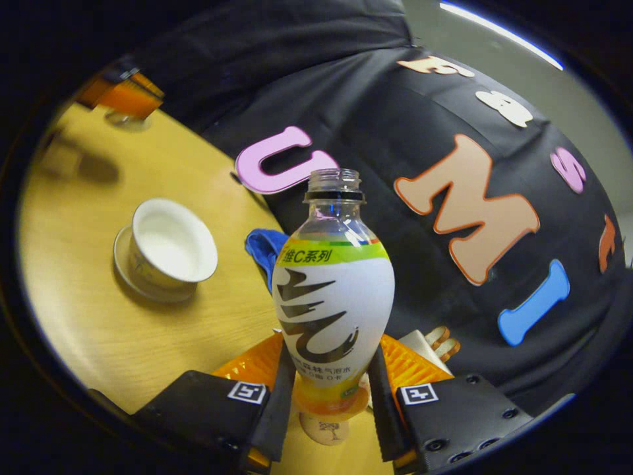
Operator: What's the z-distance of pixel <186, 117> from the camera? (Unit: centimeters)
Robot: About 63.5cm.
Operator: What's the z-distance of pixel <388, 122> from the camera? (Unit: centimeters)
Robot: About 58.2cm.
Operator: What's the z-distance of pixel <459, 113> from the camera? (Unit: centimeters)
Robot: About 49.7cm.
